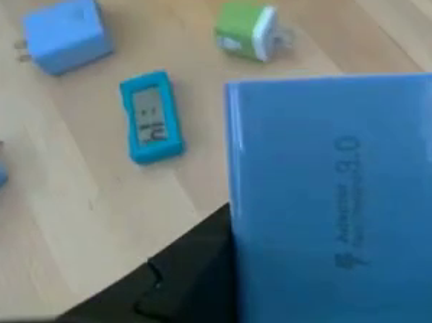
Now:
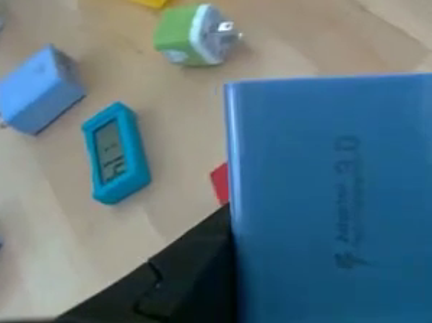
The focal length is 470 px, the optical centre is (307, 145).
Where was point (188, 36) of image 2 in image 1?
[252, 32]
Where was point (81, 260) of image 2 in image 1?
[103, 209]
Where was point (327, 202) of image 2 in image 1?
moved
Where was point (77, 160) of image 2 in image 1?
[103, 113]
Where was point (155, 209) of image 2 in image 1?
[186, 175]
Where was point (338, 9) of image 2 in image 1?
[379, 43]
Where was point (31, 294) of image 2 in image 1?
[42, 231]
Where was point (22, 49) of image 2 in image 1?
out of view
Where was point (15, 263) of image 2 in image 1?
[24, 198]
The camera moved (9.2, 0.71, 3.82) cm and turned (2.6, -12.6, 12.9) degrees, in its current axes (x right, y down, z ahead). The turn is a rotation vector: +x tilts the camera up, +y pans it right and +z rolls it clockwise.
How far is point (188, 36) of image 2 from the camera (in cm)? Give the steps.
Match in image 1: (252, 32)
Lens distortion: small
Without the rotation = (252, 32) rotated by (-2.6, 12.6, -12.9) degrees = (334, 58)
Parallax in x = 334 - 188 = 146 px
Pixels from centre = 334 - 307 = 27 px
Depth = (focal length * move right - pixels from centre * move ahead) / parallax = (470 * 9.2 - 27 * 3.82) / 146 = (4324 - 103.14) / 146 = 4220.86 / 146 = 28.9 cm
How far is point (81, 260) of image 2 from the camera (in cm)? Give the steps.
Match in image 1: (103, 209)
Lens distortion: small
Without the rotation = (103, 209) rotated by (-2.6, 12.6, -12.9) degrees = (235, 257)
Parallax in x = 235 - 81 = 154 px
Pixels from centre = 235 - 307 = -72 px
Depth = (focal length * move right - pixels from centre * move ahead) / parallax = (470 * 9.2 - (-72) * 3.82) / 154 = (4324 - (-275.04)) / 154 = 4599.04 / 154 = 29.9 cm
